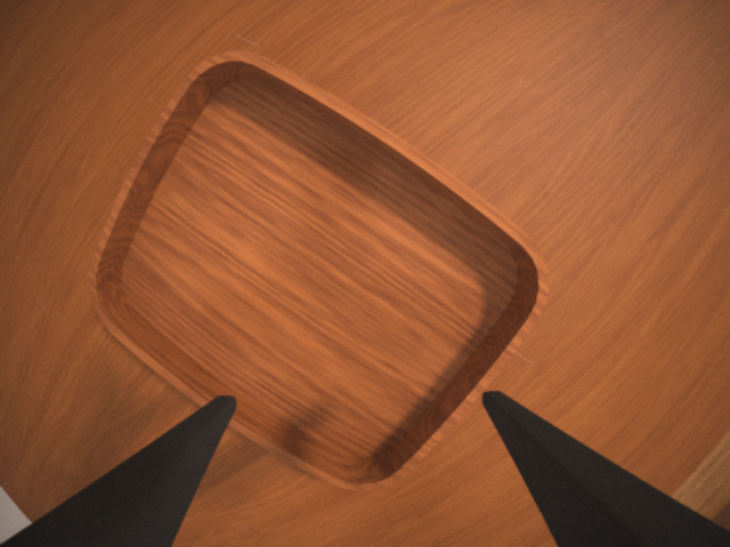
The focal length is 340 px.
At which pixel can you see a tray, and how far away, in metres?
(311,274), 0.195 metres

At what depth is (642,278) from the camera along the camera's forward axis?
0.646 ft

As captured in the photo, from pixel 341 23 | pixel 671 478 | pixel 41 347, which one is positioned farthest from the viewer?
pixel 671 478

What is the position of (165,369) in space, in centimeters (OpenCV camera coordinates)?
(-11.9, 5.8, 17.7)

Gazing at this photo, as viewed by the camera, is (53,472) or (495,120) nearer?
(495,120)

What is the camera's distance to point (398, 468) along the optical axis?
0.612ft

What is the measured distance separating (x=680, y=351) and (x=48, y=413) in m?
0.600

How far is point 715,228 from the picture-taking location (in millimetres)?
189

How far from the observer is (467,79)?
0.179 metres

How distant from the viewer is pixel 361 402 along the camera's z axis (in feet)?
0.682

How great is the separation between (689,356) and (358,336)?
300mm

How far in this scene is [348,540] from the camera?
23.4 centimetres

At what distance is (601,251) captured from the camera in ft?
0.637

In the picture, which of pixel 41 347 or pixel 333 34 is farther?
pixel 41 347

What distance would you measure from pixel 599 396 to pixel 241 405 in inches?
10.20

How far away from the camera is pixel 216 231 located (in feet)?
0.629

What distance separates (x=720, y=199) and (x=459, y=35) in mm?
272

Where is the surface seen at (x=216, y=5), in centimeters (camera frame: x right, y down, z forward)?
(-10.2, -18.4, 17.0)
